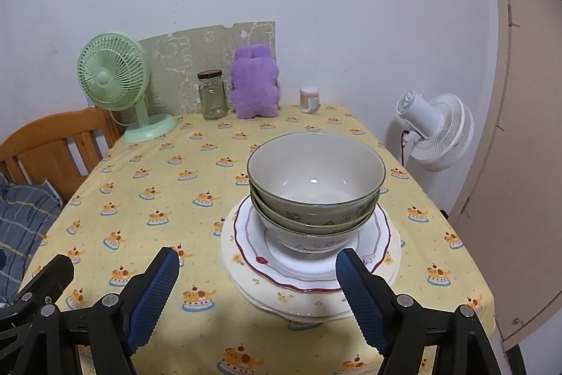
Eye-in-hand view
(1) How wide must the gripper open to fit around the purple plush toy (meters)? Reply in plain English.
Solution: The purple plush toy: about 0.125 m.
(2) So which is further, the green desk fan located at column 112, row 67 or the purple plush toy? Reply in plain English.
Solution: It would be the purple plush toy.
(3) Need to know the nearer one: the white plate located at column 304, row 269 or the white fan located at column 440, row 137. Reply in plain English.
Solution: Going with the white plate.
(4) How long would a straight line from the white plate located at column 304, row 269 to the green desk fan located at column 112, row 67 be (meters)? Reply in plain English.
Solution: 0.585 m or so.
